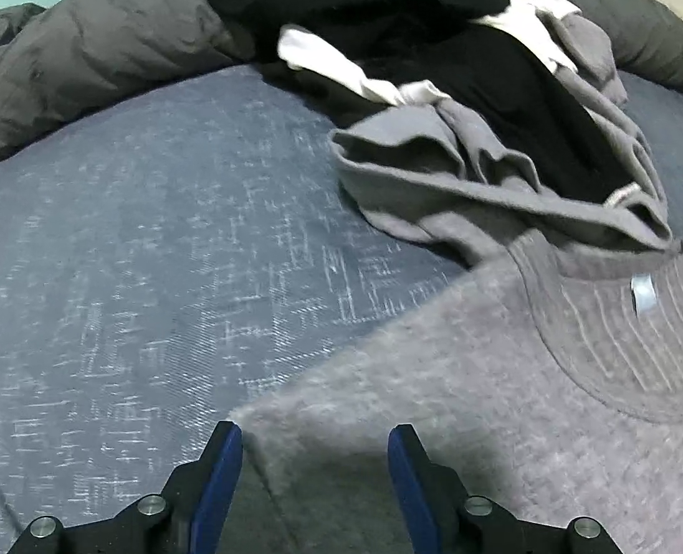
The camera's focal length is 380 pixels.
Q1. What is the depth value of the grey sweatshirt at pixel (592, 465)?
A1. I'd say 12.0 cm.

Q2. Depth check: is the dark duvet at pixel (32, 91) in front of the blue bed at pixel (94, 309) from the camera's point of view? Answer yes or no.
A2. no

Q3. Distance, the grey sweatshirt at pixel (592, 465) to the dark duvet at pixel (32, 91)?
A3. Best guess: 60.0 cm.

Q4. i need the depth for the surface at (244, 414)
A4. Roughly 13.0 cm from the viewpoint.

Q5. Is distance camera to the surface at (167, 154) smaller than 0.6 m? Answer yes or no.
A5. yes

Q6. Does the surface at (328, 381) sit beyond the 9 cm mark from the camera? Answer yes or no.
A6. yes

